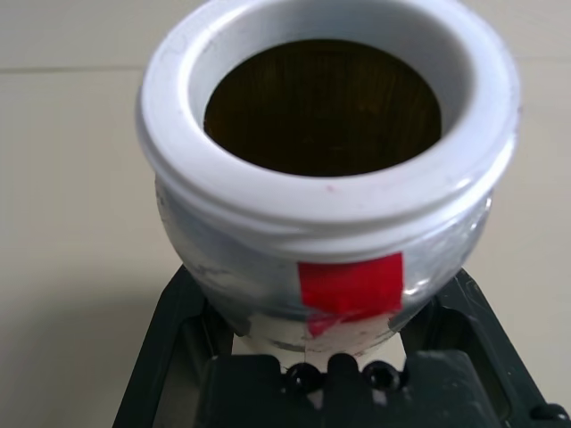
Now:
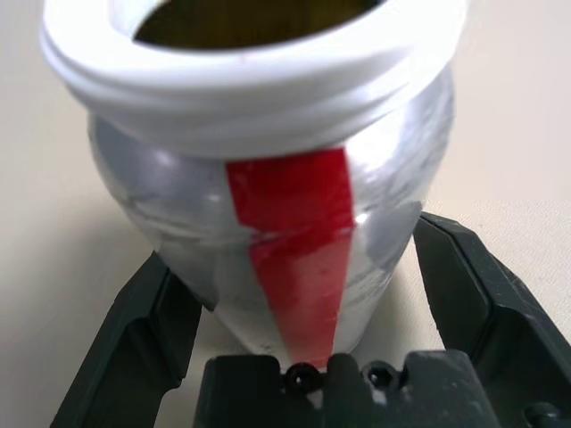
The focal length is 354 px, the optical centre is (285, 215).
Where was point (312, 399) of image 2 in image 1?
on the gripper
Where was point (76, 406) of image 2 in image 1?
on the gripper
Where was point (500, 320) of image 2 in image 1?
on the gripper
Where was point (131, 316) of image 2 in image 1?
on the gripper
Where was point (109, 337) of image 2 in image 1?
on the gripper
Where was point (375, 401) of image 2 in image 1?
on the gripper
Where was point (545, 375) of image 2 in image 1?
on the gripper
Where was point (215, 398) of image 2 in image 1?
on the gripper
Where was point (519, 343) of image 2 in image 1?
on the gripper
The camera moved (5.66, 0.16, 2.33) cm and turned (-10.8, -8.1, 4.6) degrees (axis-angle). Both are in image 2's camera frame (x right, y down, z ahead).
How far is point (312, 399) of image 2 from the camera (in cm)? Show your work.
Same point in image 1: it moves with the camera, so can't triangulate
Estimated depth: about 5.7 cm
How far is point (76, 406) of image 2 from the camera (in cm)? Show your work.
Same point in image 1: it moves with the camera, so can't triangulate
Estimated depth: about 6.0 cm
